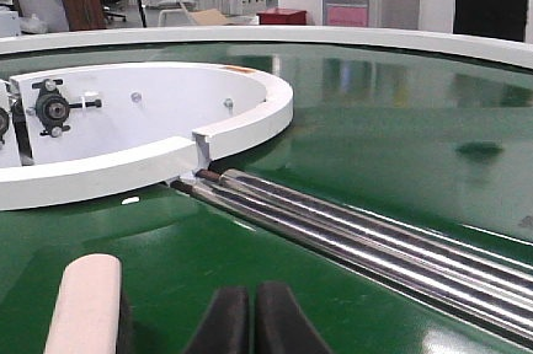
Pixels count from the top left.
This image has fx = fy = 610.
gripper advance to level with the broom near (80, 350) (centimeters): 15.6
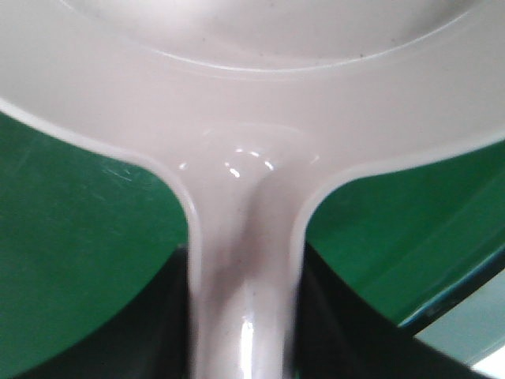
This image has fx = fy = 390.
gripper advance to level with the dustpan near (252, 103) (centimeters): 4.1
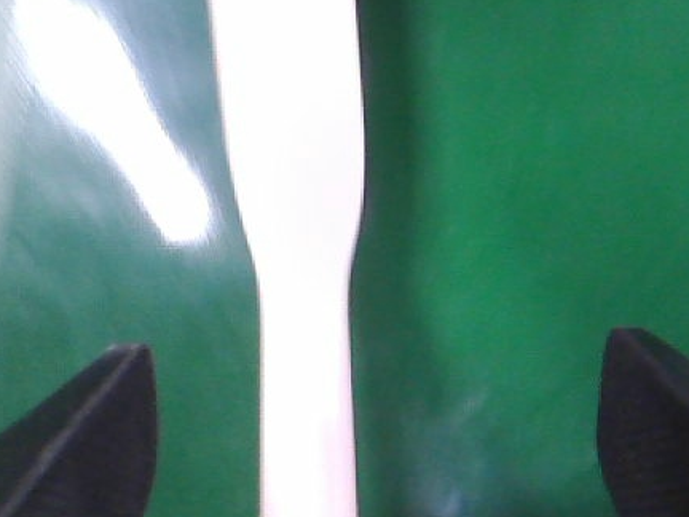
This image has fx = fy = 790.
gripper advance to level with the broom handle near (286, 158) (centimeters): 9.0
